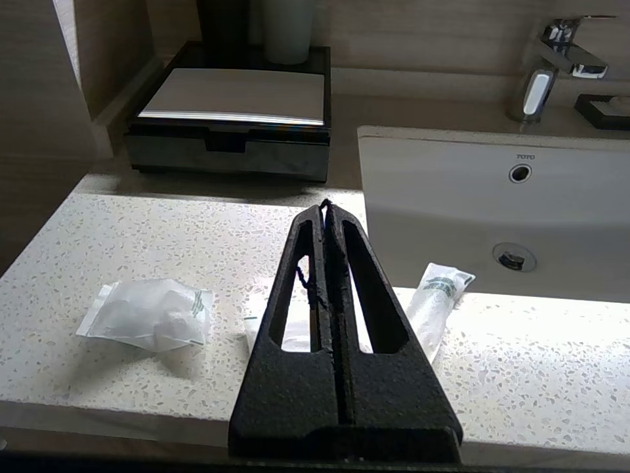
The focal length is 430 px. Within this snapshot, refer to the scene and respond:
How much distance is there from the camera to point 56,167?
20.37 inches

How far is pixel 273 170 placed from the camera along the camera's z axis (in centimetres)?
47.0

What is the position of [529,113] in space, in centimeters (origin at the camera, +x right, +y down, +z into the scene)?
(30.5, -17.5, 63.1)

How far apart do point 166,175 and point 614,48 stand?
2.173 ft

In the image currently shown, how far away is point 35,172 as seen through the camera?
1.715 feet

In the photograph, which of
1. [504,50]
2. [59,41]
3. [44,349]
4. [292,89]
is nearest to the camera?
[44,349]

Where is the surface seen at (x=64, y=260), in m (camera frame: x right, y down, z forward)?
(-0.233, 0.022, 0.384)

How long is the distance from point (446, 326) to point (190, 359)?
0.641ft

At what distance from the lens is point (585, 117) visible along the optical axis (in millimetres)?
654

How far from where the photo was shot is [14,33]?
16.15 inches

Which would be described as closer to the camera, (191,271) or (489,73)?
(191,271)

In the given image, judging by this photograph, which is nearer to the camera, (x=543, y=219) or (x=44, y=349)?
(x=44, y=349)

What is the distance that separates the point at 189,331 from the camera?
0.311 m

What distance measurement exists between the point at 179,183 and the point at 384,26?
0.391 m

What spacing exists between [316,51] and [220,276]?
0.409 meters

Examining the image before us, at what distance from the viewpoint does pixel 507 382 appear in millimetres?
304

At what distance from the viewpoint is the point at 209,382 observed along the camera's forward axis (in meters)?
0.298

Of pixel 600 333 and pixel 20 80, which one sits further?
pixel 20 80

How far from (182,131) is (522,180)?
1.549ft

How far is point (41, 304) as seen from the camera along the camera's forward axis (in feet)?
1.137

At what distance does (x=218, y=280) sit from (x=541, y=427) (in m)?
0.264

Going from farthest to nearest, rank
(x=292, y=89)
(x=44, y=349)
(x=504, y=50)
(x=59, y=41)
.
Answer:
(x=504, y=50), (x=292, y=89), (x=59, y=41), (x=44, y=349)

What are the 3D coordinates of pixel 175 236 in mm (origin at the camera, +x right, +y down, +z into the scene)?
(-137, -1, 412)
